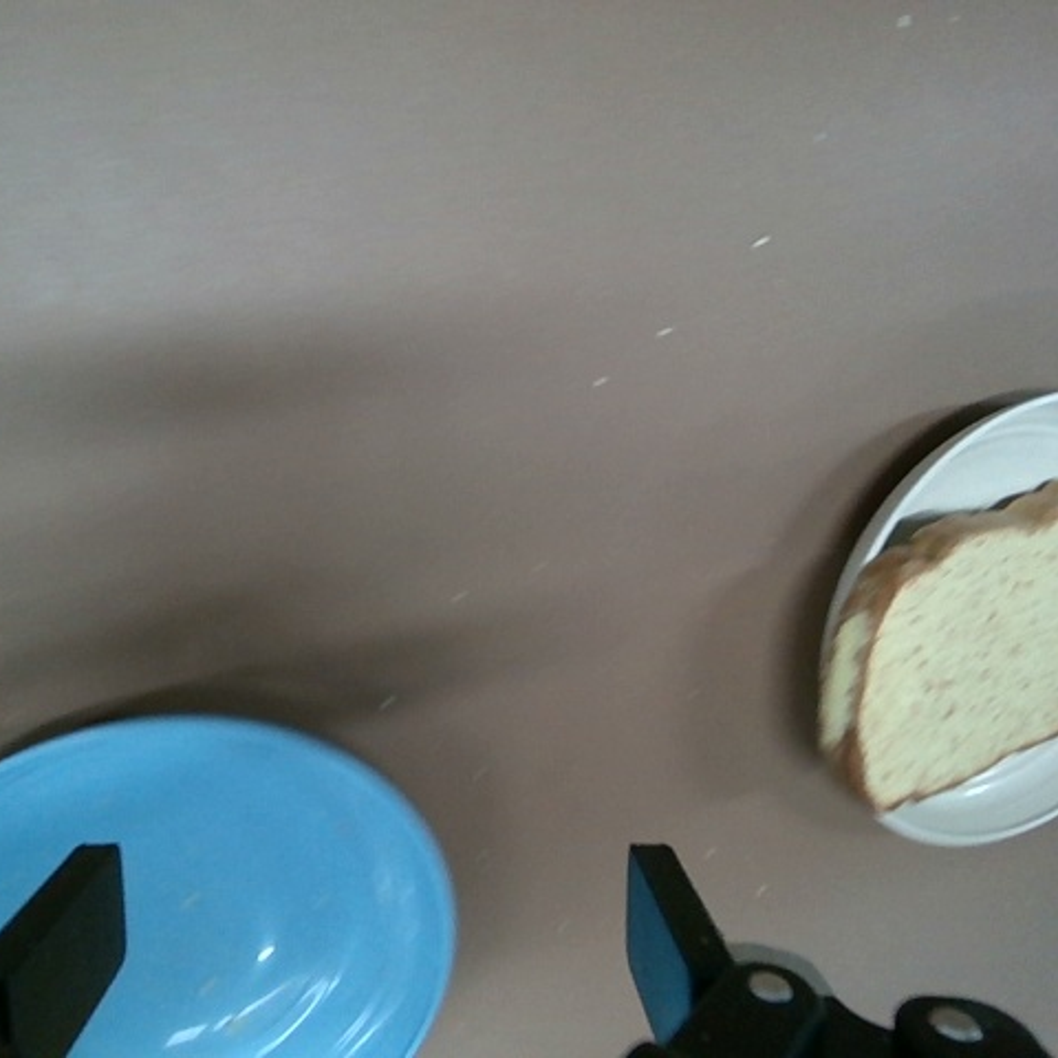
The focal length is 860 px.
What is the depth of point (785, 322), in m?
0.312
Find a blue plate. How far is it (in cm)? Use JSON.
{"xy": [289, 904], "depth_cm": 31.0}
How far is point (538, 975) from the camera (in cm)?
36.1
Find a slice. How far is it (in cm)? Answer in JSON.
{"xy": [951, 660], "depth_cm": 32.3}
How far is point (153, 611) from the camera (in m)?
0.277
